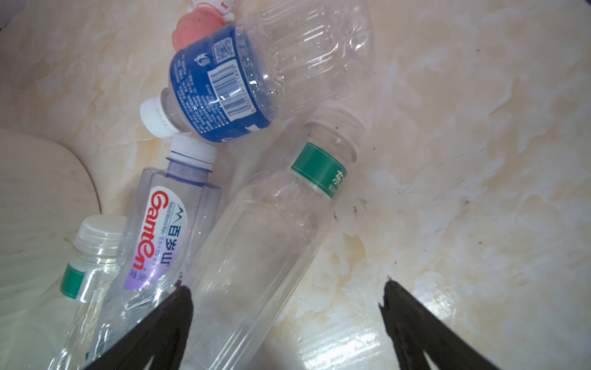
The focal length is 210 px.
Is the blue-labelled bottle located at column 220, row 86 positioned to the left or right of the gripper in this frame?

left

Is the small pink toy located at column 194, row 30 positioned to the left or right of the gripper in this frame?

left

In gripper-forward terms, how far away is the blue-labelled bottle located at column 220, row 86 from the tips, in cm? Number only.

7.3

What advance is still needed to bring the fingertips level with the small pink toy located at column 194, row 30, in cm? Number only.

13.8

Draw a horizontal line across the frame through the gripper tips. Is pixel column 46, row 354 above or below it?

below

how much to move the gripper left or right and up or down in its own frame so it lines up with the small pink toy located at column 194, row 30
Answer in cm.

7.8 left, then 11.2 up

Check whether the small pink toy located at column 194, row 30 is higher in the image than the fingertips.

yes

